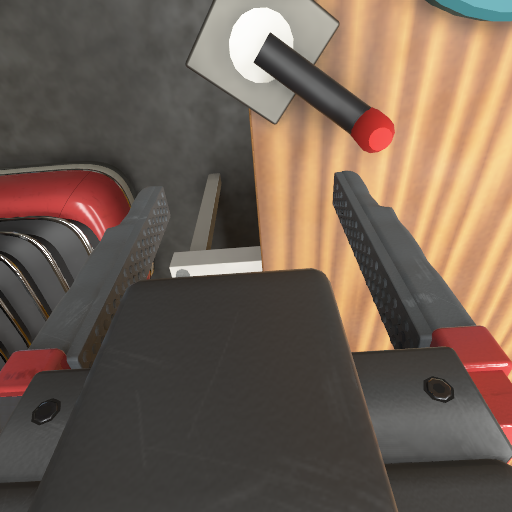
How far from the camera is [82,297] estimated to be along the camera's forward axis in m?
0.098

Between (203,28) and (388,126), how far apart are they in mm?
113

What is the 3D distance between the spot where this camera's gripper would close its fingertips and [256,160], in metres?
0.079

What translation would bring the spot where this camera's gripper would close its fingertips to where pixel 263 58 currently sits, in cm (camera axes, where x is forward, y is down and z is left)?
(0.7, -7.1, -0.7)

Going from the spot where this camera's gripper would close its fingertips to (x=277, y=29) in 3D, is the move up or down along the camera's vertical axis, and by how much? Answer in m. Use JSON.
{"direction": "up", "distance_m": 0.086}

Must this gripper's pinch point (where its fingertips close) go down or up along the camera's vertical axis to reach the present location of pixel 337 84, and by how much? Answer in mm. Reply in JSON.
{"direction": "up", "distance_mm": 62}

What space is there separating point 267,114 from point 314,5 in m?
0.059

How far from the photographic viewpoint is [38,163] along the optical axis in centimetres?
102.5

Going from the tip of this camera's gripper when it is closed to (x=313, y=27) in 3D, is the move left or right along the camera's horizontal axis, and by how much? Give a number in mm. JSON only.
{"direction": "right", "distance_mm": 35}

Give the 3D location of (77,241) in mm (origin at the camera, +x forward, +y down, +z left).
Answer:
(872, -37, 459)

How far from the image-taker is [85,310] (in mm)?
94

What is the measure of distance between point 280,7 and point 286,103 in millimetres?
48

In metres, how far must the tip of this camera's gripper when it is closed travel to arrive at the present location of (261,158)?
0.079

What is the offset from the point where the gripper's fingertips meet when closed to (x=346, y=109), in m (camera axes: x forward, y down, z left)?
(0.018, -0.049, -0.052)

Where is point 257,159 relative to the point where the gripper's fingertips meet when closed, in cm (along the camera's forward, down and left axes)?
(7.0, -3.7, -0.4)

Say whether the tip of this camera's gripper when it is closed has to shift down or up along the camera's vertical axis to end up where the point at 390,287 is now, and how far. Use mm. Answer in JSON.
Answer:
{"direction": "down", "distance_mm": 39}

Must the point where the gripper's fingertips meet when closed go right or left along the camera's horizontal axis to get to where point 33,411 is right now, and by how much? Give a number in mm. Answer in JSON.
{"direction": "left", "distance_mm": 36}

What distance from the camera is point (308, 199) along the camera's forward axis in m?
0.254

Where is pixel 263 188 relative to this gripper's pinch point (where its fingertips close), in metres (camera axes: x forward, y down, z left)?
(0.082, -0.019, -0.009)

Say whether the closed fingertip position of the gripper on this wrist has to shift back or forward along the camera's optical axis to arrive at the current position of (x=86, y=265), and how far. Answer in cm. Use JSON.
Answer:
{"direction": "back", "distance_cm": 5.4}
